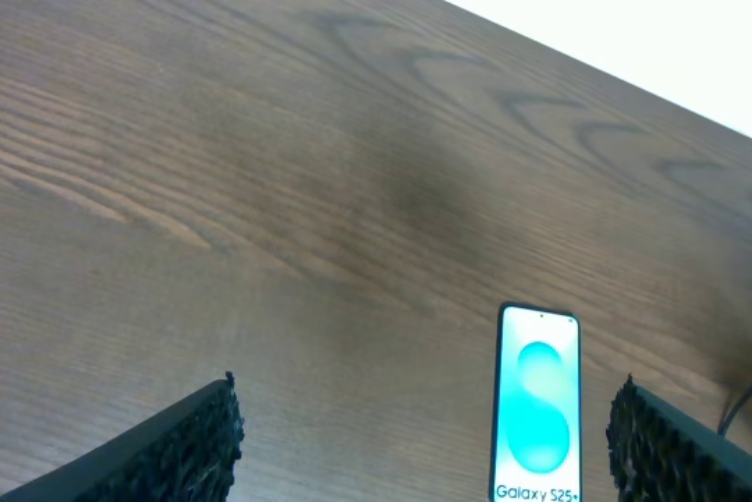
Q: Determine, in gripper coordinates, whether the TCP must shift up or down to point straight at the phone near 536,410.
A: You'd move down.
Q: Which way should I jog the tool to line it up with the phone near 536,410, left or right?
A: Going by the photo, right.
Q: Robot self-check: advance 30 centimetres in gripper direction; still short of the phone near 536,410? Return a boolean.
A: False
